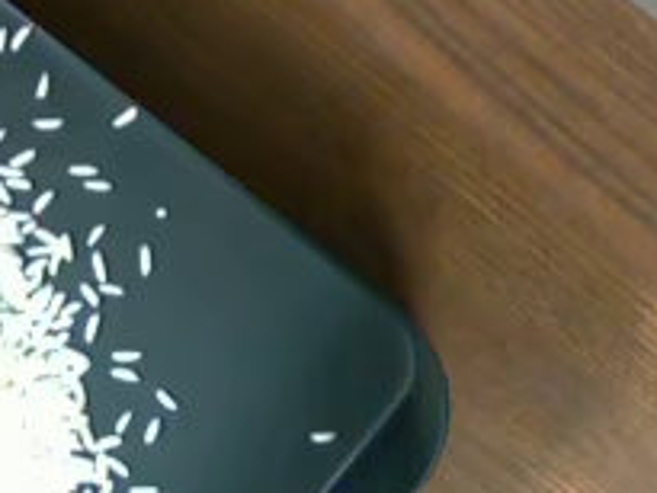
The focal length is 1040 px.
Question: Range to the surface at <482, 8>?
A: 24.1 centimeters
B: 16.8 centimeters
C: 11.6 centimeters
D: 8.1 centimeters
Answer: A

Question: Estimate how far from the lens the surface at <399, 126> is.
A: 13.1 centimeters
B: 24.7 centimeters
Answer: B

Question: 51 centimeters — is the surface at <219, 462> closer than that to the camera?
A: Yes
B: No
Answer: A

